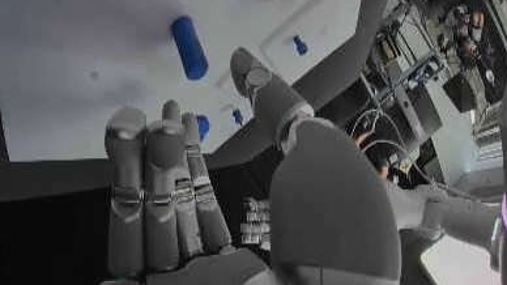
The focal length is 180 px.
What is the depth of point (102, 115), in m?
0.15
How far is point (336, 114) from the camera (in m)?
1.24
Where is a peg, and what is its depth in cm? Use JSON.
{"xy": [188, 47], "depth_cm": 11.1}
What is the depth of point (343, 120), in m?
1.21
